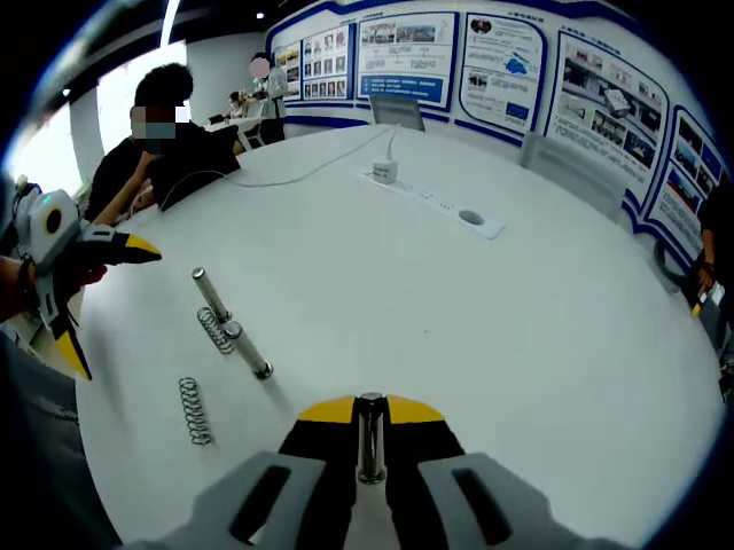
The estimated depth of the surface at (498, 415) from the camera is 14.1 cm.
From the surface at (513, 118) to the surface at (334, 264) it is 201.1 cm.
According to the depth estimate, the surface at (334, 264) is 24.7 cm from the camera.
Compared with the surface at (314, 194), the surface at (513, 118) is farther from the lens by 95.0 cm.
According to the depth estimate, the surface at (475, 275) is 24.4 cm from the camera.
